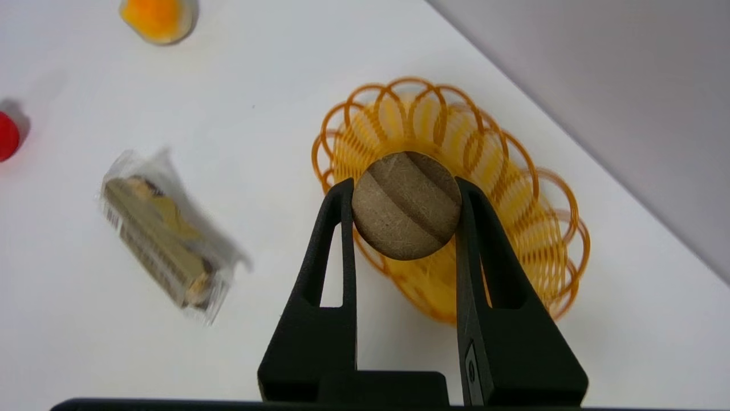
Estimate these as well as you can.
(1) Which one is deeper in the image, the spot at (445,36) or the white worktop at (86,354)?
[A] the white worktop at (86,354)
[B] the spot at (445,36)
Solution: B
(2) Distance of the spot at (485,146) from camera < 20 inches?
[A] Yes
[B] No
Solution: A
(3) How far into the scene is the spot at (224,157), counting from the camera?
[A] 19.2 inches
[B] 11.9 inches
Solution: B
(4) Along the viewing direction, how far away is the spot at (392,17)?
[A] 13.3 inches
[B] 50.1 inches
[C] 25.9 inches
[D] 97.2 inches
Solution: A
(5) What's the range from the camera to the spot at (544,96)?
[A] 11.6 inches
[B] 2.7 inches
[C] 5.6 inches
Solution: A
